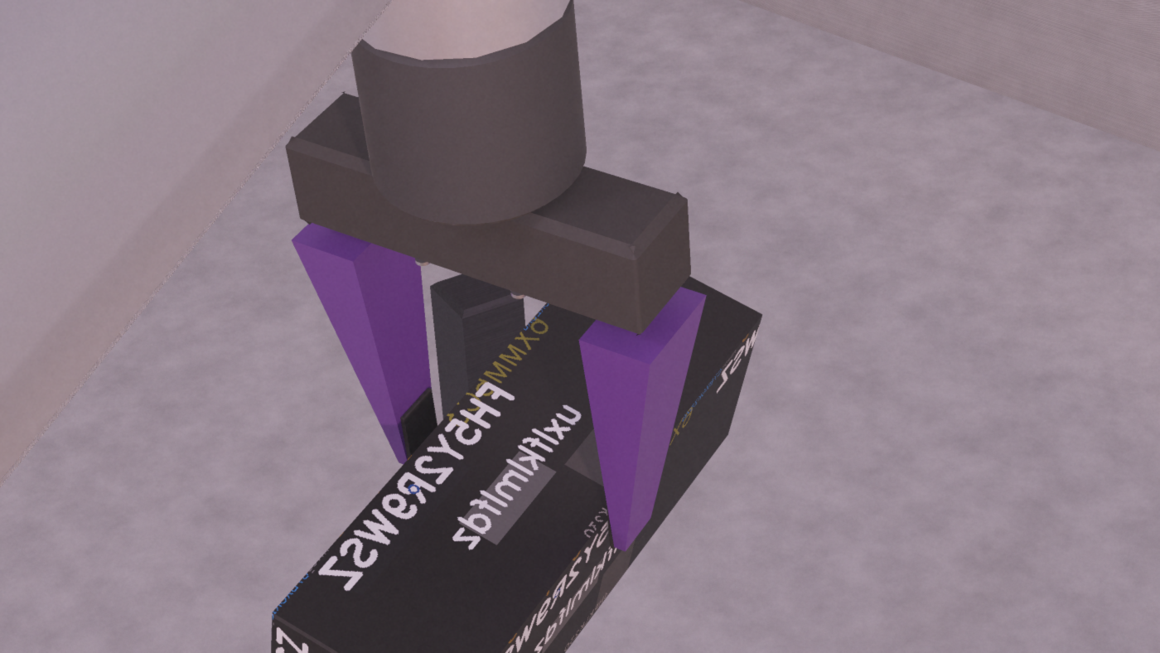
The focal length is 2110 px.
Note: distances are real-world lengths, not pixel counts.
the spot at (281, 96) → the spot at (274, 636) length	12.6 inches.
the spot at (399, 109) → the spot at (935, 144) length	107.5 inches.
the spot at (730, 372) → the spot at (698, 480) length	71.7 inches.
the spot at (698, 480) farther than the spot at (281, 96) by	86.5 inches.
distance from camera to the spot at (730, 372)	28.9 inches.
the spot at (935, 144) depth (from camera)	126.8 inches.
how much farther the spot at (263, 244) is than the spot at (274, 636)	95.5 inches.
